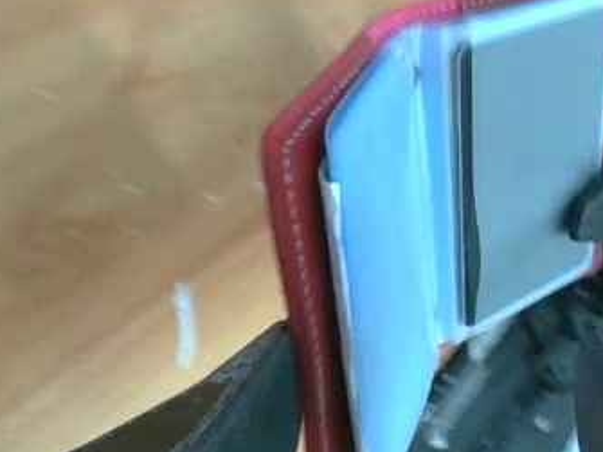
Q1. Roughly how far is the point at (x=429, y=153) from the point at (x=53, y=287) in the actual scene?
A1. 15.4 cm.

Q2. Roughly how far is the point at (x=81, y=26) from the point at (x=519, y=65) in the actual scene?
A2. 17.8 cm.

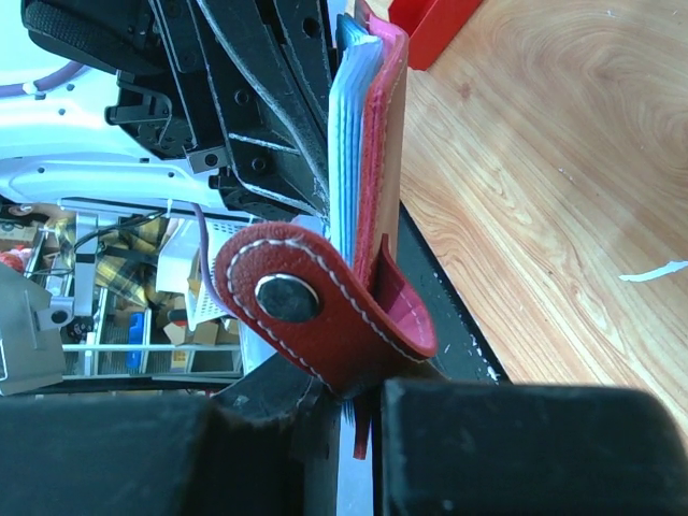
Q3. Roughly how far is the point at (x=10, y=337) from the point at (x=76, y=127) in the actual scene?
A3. 48.2 cm.

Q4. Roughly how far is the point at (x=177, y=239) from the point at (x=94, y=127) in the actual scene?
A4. 62.6 cm.

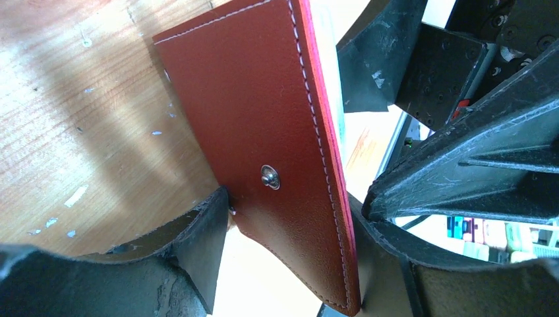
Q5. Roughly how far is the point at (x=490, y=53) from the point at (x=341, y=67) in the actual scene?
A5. 6.9 cm.

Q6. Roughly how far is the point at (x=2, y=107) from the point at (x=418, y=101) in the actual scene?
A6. 18.3 cm.

